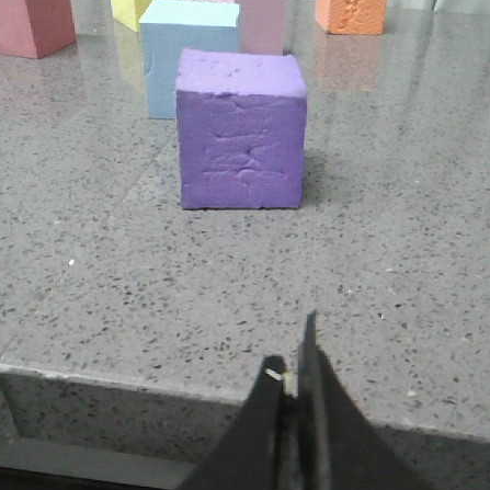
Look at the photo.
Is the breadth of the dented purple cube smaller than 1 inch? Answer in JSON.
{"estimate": false}

